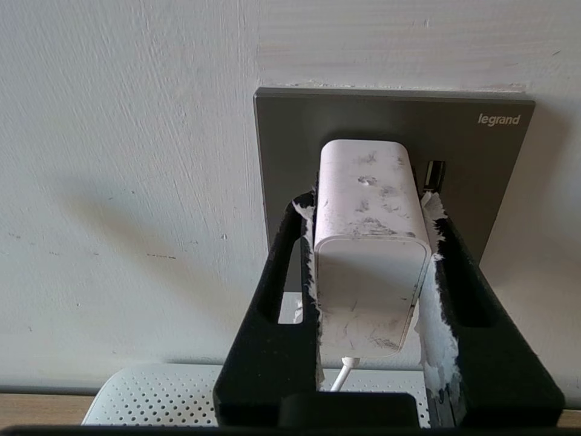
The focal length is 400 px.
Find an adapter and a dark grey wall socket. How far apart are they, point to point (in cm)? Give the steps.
Adapter: at (365, 242), depth ≈ 10.0 cm
Dark grey wall socket: at (391, 120), depth ≈ 13.4 cm
Offset across the image ≈ 4.1 cm
Depth offset = 13.4 − 10.0 = 3.4 cm
Straight-line distance = √(offset across the image² + depth offset²) = √(4.1² + 3.4²) = 5.3 cm
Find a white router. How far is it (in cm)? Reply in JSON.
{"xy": [140, 396], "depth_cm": 21.2}
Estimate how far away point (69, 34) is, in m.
0.127
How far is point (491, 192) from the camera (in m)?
0.150
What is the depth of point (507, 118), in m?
0.133
